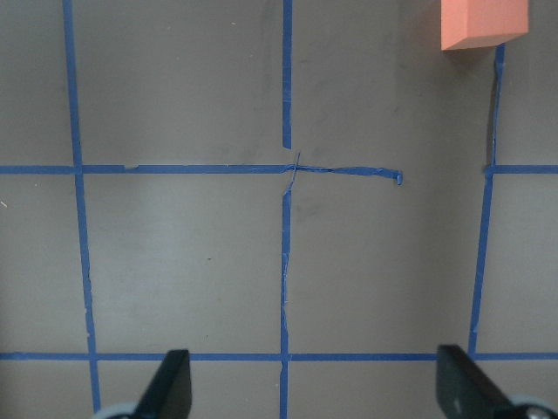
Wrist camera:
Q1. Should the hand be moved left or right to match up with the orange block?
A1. Right

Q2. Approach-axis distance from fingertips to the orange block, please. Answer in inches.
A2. About 9.8 inches

